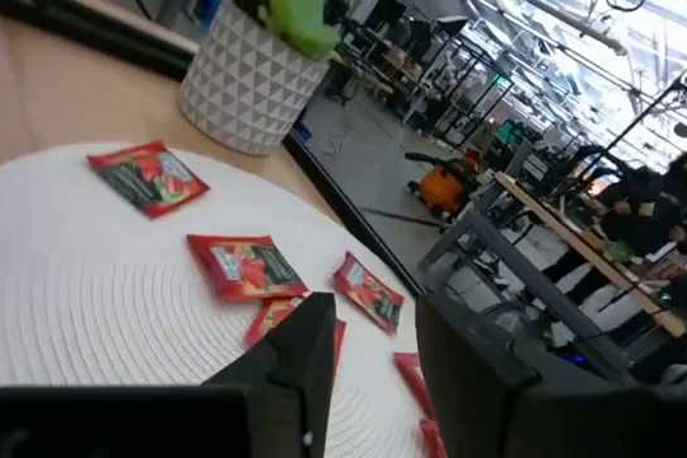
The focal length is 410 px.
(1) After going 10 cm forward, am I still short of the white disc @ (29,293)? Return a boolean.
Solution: False
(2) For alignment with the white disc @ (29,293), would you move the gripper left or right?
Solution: Left.
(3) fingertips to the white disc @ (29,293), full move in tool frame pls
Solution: Left by 15.8 cm; down by 4.1 cm; forward by 7.6 cm.
